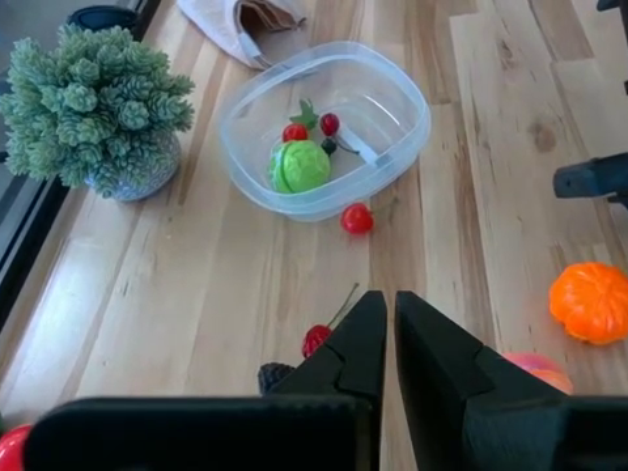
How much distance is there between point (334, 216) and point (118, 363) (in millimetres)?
208

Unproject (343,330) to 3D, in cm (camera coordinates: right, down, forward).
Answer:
(0.6, 1.8, 8.2)

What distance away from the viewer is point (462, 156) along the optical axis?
1.197ft

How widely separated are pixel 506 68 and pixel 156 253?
15.09 inches

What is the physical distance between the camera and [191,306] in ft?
1.169

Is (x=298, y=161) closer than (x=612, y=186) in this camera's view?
No

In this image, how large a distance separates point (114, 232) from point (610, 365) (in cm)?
42.5

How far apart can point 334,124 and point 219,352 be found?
0.229 meters

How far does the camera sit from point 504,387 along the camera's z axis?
0.058 m

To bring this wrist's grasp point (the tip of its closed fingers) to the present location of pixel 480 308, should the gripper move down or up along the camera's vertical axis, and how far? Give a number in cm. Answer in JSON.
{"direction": "down", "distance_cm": 3.2}

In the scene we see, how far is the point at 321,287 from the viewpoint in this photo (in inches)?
13.15

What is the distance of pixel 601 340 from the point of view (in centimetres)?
24.3

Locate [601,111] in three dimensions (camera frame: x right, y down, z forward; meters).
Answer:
(0.255, -0.110, 0.351)

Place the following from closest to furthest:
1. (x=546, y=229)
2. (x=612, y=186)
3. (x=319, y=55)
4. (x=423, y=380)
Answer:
(x=423, y=380) → (x=612, y=186) → (x=546, y=229) → (x=319, y=55)

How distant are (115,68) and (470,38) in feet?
1.149

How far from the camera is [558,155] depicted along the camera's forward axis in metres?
0.339

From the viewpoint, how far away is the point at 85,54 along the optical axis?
13.71 inches

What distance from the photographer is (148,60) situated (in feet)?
1.177

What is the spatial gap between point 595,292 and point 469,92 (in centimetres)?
24.1

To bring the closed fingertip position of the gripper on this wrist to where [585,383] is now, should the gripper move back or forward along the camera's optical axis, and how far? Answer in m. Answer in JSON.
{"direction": "forward", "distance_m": 0.140}

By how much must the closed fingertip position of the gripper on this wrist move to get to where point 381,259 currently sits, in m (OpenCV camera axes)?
(0.032, -0.001, 0.224)

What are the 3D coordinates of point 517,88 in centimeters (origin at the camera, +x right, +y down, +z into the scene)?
(19.7, -14.3, 39.2)

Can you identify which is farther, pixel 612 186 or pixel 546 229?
pixel 546 229

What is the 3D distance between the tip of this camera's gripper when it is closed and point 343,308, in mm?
215

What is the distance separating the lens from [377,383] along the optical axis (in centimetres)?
6.2

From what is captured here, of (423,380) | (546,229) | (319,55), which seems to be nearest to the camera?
(423,380)

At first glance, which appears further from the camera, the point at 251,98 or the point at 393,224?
the point at 251,98
